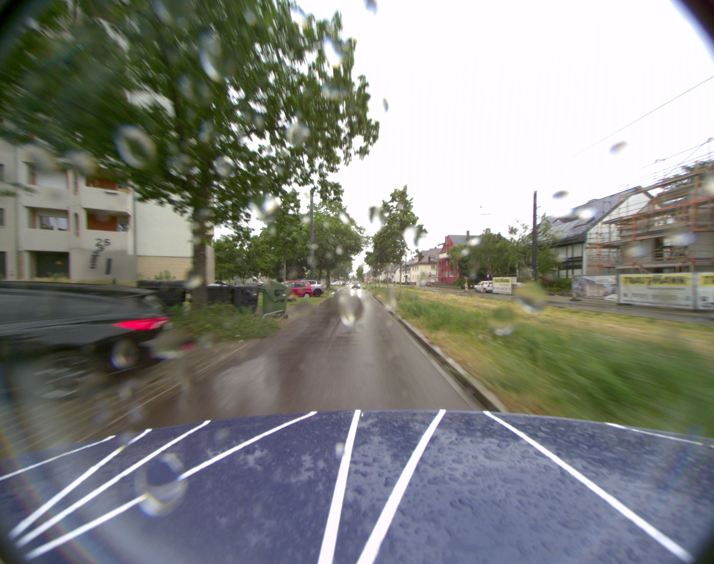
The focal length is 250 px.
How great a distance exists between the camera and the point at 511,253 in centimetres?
3609

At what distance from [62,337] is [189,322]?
3624mm

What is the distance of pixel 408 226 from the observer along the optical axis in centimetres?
1571

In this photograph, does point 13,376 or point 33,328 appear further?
point 33,328

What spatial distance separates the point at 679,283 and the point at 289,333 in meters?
19.0

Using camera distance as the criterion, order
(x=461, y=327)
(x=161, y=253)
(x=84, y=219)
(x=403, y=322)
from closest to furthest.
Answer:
(x=461, y=327), (x=403, y=322), (x=84, y=219), (x=161, y=253)

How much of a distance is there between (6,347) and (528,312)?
52.1ft

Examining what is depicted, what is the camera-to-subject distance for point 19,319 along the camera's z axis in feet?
9.93

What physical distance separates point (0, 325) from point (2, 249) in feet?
68.5

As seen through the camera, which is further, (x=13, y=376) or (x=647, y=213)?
(x=647, y=213)

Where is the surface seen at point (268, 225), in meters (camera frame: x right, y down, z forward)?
(-4.23, -2.80, 11.80)

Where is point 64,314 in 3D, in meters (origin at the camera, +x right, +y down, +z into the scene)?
(-3.83, 0.39, 3.27)

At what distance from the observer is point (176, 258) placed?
19.2m

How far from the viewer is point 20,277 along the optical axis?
50.2 ft

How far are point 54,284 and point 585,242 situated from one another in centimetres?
4394

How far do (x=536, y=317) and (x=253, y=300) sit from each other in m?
11.2

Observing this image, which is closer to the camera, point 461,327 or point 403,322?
point 461,327

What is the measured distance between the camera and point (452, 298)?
786 inches

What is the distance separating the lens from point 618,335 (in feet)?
23.2

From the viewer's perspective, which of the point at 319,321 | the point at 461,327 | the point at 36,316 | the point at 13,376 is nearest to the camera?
the point at 13,376

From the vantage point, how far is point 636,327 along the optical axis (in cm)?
831

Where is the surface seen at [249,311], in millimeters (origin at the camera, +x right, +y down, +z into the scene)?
(-3881, 953, 8982)

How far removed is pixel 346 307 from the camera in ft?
49.3
